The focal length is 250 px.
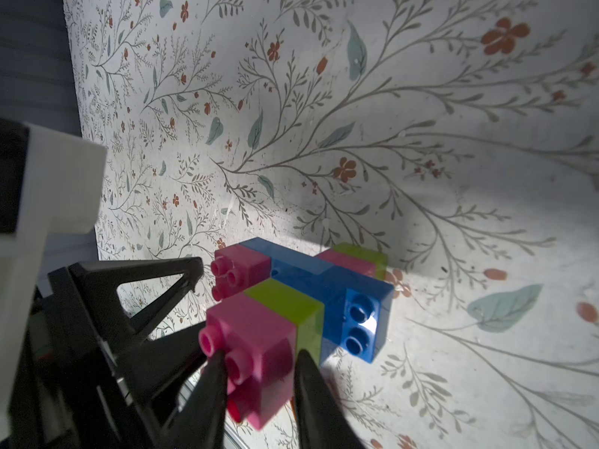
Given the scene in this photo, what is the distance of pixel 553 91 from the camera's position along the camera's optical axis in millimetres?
121

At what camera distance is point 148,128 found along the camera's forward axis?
0.335 m

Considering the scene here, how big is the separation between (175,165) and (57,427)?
282 mm

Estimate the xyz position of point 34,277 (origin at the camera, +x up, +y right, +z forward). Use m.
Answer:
(-0.016, -0.084, 0.069)

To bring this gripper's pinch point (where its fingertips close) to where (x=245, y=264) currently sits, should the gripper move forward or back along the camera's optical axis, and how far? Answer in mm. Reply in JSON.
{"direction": "forward", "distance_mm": 44}

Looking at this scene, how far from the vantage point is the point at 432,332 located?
0.164 m

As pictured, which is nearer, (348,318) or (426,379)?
(348,318)

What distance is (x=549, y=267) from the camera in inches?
5.16

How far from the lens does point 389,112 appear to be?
156 millimetres

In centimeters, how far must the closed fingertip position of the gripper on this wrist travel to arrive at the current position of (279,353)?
1.2

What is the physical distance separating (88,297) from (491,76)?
0.231 m

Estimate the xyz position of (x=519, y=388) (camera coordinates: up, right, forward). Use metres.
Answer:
(-0.077, 0.109, 0.145)

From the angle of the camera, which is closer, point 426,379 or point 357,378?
point 426,379

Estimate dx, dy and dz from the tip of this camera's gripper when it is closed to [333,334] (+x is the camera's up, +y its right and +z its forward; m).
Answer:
(0.001, 0.028, 0.027)

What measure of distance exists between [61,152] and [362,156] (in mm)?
153

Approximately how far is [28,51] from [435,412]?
873 millimetres

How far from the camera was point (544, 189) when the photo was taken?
0.418 ft

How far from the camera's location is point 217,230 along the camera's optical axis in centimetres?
27.5

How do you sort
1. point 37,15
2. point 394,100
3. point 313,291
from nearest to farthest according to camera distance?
point 313,291 < point 394,100 < point 37,15

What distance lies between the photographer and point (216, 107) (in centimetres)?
24.3

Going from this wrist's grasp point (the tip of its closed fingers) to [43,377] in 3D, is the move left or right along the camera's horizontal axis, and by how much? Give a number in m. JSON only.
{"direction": "left", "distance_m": 0.084}

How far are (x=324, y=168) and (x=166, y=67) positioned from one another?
0.819 feet

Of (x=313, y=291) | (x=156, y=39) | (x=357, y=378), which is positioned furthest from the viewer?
(x=156, y=39)

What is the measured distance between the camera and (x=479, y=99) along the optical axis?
0.438 ft

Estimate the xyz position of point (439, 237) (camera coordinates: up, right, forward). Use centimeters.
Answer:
(-0.6, 7.7, 15.3)

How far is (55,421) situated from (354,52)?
0.217 meters

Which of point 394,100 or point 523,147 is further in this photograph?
point 394,100
